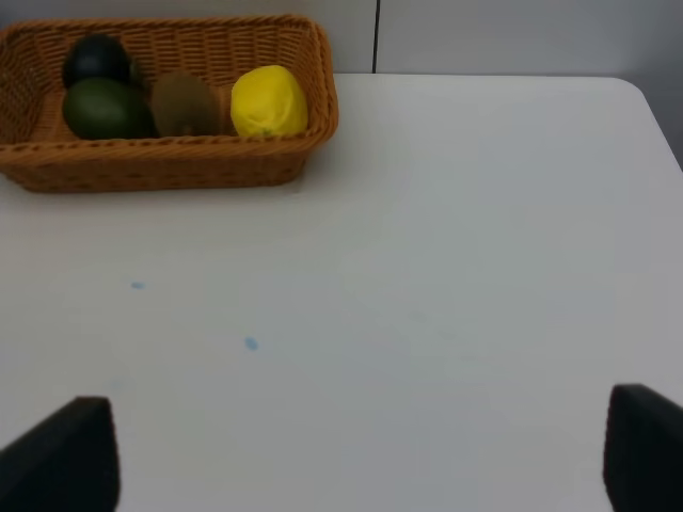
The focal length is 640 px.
L/R of the orange-tan basket at (44, 157) w.r.t. gripper: left
the lemon at (269, 98) in-plane fingertip correction (cm; count right and down as positive): (-5.4, -0.4)
fingers to the orange-tan basket at (44, 157) forward along the gripper's pointing direction (cm): 31.5
fingertip advance needed to reach the lemon at (269, 98) (cm): 37.5
